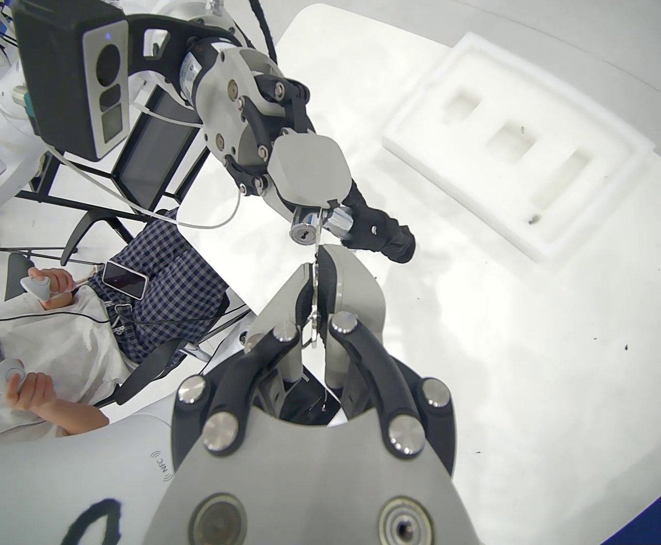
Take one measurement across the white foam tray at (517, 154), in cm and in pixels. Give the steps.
True size ≈ 21.4 cm
Edge pixels: (466, 206), (561, 81)
Size in the image = √((561 − 466)² + (206 − 81)²) = 157 px
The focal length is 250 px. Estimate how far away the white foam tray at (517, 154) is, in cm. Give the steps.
Distance from the camera = focal length × true size ÷ size in the image = 250 × 21.4 ÷ 157 = 34.1 cm
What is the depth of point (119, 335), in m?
0.670
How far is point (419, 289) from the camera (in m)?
0.396
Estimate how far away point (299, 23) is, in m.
0.504
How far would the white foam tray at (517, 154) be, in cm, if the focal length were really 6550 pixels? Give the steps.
Distance from the camera = focal length × true size ÷ size in the image = 6550 × 21.4 ÷ 157 = 892.8 cm
